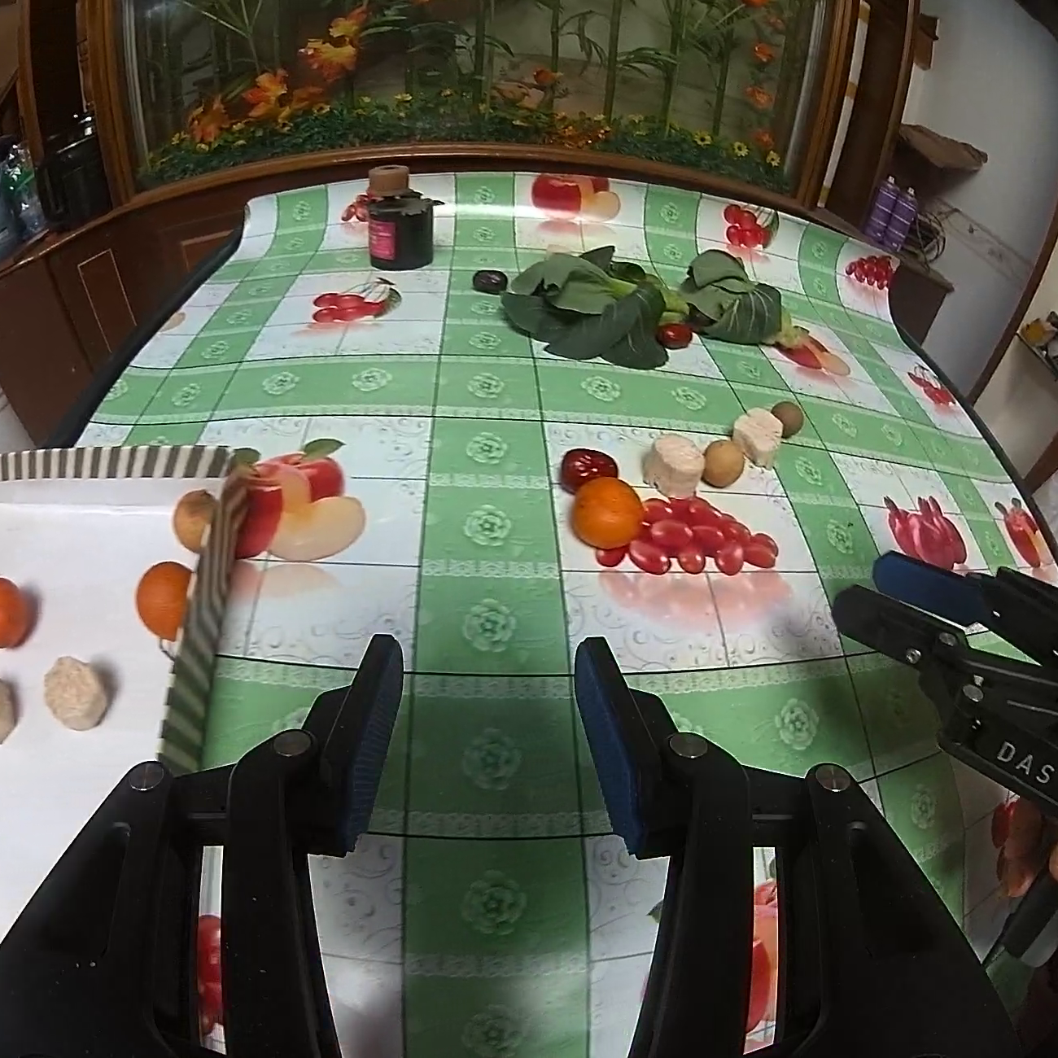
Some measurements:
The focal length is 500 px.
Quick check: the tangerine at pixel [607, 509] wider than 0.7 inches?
Yes
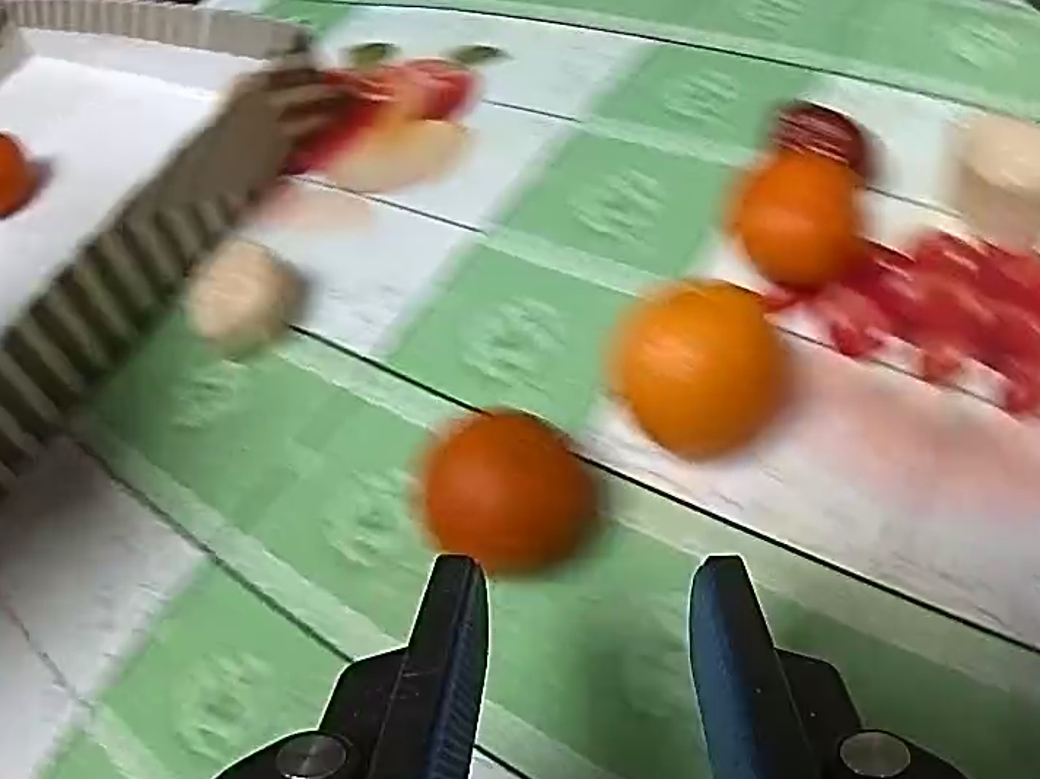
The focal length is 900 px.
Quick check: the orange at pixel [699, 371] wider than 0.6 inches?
Yes
